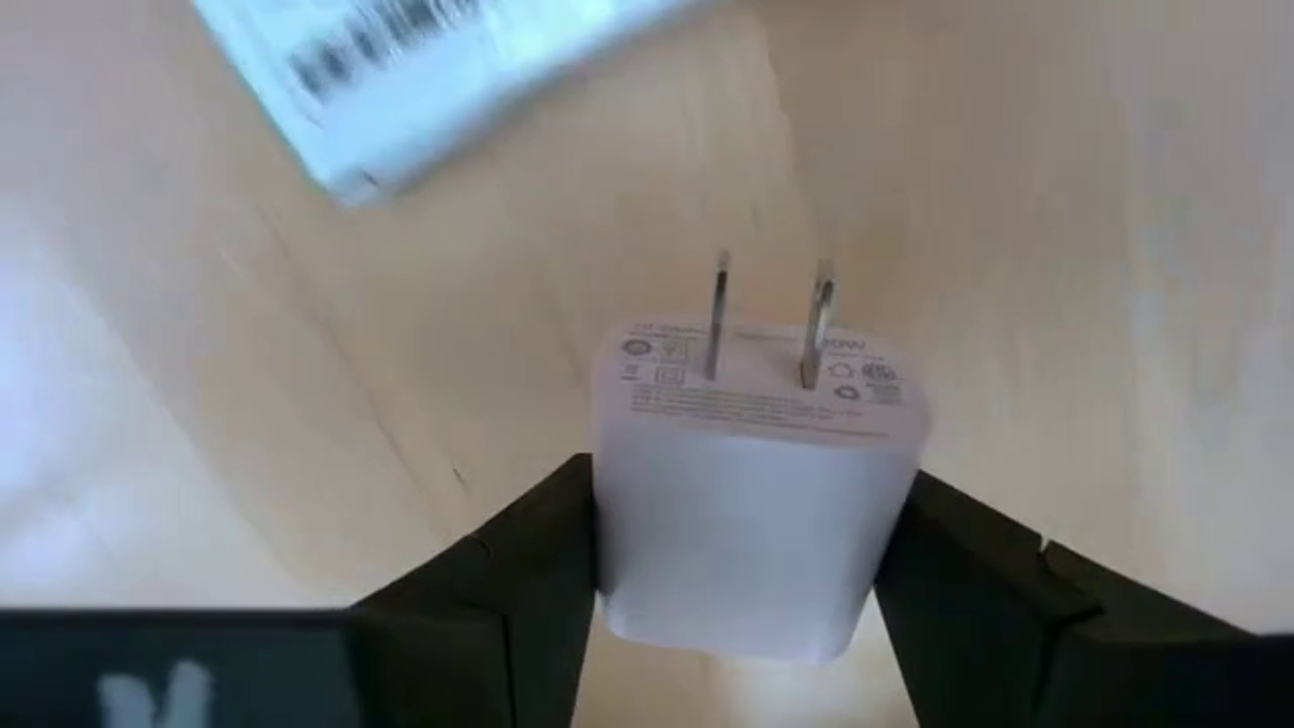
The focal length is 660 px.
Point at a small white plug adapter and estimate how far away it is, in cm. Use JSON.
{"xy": [761, 421], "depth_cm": 7.6}
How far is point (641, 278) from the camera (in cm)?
11.5
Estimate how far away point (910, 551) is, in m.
0.08
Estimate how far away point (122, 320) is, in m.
0.13
